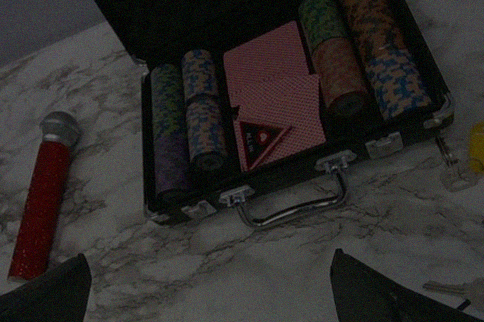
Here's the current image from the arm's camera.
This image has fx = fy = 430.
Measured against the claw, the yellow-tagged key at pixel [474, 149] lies right.
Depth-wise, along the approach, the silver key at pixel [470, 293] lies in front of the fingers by 7.0 cm.
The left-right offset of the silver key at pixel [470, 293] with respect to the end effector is 18.6 cm to the right.
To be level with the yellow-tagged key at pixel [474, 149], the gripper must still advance 17.6 cm.
